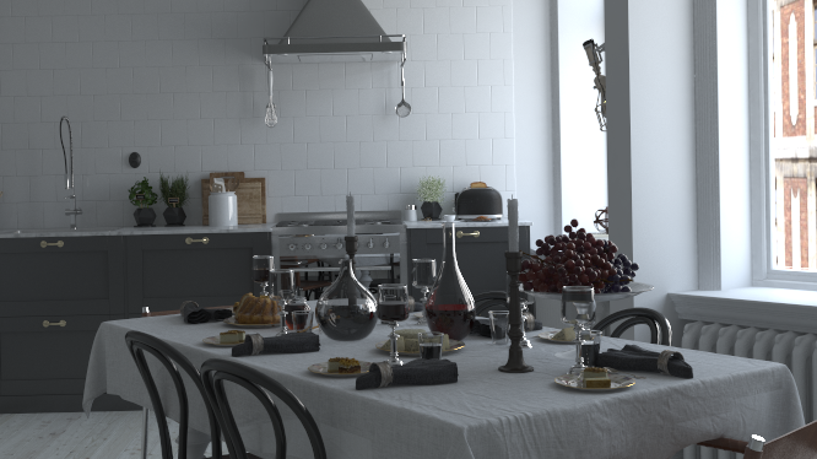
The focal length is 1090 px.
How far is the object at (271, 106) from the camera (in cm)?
677.4
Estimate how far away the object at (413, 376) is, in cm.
258.6
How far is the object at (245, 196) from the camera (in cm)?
685.3
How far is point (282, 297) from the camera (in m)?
3.276
